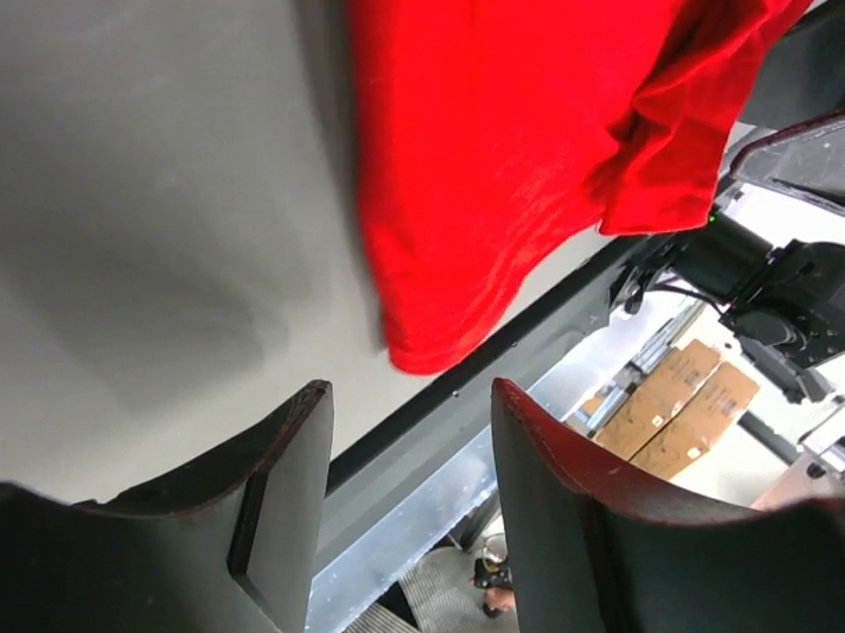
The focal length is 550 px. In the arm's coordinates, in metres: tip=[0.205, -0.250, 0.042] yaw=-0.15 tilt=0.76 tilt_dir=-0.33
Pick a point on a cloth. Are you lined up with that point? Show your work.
Cloth: pixel (531, 114)
Going straight down, the gripper lands at: (329, 312)
Offset right in the image ≈ 0.070 m
Offset up in the image ≈ 0.040 m
Image right, in the arm's axes = (cos(yaw), sin(yaw)) = (cos(-0.15), sin(-0.15)) = (0.989, -0.149)
Image up, in the arm's axes = (-sin(yaw), cos(yaw)) = (0.149, 0.989)
Move = offset right × image right + offset up × image up = 0.070 × (0.989, -0.149) + 0.040 × (0.149, 0.989) = (0.075, 0.029) m
Goal = tip + move = (0.205, -0.250) + (0.075, 0.029) = (0.280, -0.221) m
Distance to move = √(0.075² + 0.029²) = 0.080 m
Lined up (within 0.02 m)? 0.080 ≥ 0.02, so no
